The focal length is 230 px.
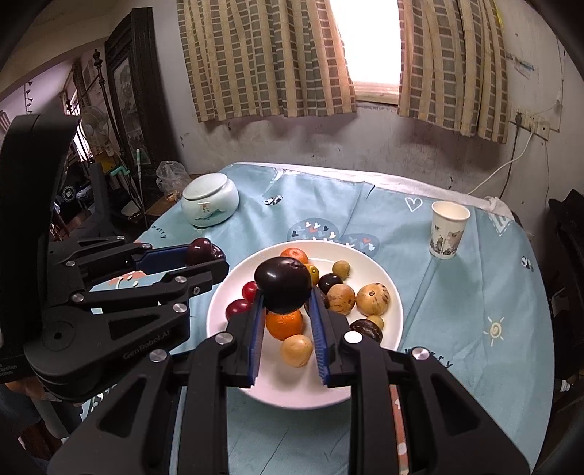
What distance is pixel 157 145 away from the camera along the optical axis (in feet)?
4.21

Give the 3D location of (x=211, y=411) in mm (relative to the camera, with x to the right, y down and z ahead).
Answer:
(-20, 44, 42)

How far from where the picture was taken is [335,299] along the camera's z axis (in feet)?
0.87

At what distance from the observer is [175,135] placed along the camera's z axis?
1369 millimetres

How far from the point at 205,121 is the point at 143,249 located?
4.449ft

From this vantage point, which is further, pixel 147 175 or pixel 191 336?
pixel 147 175

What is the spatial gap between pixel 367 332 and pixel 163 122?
1.67 meters

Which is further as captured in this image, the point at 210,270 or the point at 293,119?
the point at 293,119

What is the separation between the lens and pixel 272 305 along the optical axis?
0.368ft

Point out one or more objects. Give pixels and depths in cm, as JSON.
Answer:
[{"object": "tangerine", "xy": [284, 325], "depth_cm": 25.0}]

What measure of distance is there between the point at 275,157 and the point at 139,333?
120.2cm

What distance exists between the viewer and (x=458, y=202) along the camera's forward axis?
404 mm

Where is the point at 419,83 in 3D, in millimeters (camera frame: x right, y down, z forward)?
(463, -552, 553)

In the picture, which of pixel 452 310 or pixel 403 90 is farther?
pixel 403 90

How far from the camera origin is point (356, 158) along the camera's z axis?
3.226ft

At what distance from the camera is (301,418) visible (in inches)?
7.47

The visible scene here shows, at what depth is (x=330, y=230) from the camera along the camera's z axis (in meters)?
0.42

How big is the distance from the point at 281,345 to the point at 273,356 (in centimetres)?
2.9
